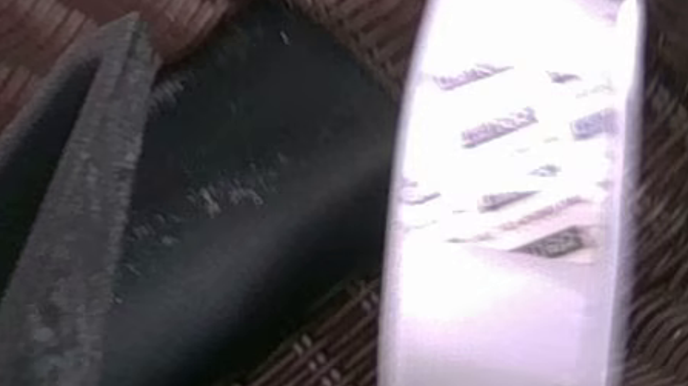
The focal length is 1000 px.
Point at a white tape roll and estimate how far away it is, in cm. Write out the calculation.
Position in the image: (511, 223)
Edge pixels: (390, 199), (632, 221)
Span in pixels = √((632 − 390)² + (221 − 199)²) = 243 px
True span ≈ 4.0 cm
Depth = focal length × true span / span in pixels = 1000 × 4.0 / 243 = 16.5 cm
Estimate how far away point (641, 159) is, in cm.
26.0
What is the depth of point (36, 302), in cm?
8.5
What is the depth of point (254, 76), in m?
0.241
